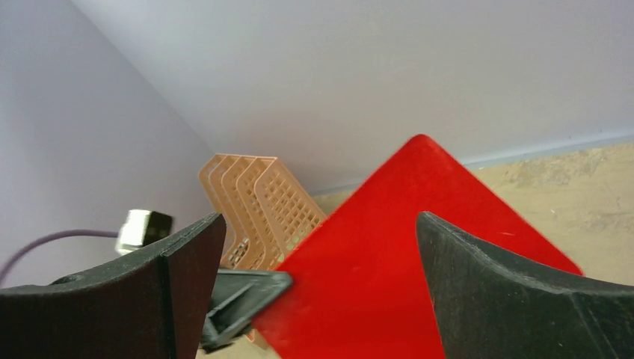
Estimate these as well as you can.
[request] Point (493, 155) and point (256, 292): which one is nearer to the camera?
[a] point (493, 155) [b] point (256, 292)
[reply] [b]
[request] Point (422, 172) and point (110, 252): which one is nearer to the camera?
[a] point (422, 172) [b] point (110, 252)
[reply] [a]
[request] Point (617, 107) and point (278, 335): which one is nearer to the camera?
[a] point (278, 335) [b] point (617, 107)
[reply] [a]
[request] How far away from the viewer does point (511, 197) sit?
[a] 126.3 centimetres [b] 63.3 centimetres
[reply] [b]
